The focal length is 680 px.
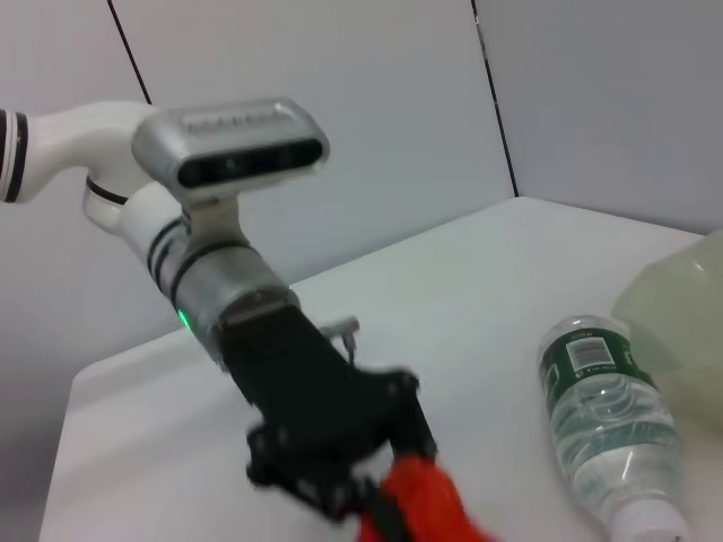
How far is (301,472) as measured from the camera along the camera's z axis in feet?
0.979

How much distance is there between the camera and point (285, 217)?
848 millimetres

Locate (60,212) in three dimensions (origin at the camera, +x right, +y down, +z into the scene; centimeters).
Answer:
(-34.1, -6.6, 76.2)

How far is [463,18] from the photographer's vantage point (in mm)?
847

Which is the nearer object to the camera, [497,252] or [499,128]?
[497,252]

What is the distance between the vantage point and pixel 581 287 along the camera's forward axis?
59.8cm

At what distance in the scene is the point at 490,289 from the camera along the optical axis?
651mm

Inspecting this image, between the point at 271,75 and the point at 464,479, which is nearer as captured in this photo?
the point at 464,479

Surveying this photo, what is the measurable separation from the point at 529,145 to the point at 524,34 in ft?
0.448

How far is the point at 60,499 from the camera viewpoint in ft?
1.721

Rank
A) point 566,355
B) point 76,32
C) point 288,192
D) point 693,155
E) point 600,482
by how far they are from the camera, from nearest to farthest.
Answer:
point 600,482 → point 566,355 → point 693,155 → point 76,32 → point 288,192

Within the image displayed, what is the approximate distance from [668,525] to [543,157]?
60.0 centimetres

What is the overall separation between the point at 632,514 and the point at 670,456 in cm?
3.8

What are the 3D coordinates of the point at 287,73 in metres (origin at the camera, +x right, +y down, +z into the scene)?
(-0.095, -0.232, 0.803)

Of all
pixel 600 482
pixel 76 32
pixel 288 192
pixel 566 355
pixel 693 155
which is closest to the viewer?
pixel 600 482

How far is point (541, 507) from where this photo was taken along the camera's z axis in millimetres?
364

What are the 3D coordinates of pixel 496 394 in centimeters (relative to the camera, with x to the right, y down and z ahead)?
(8.9, 8.5, 47.9)

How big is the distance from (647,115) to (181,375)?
0.509 m

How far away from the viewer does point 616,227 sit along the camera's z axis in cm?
70.6

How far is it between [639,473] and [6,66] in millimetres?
708

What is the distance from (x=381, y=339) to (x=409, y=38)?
1.336ft

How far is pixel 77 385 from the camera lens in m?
0.735

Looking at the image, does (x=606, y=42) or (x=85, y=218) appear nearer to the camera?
(x=606, y=42)
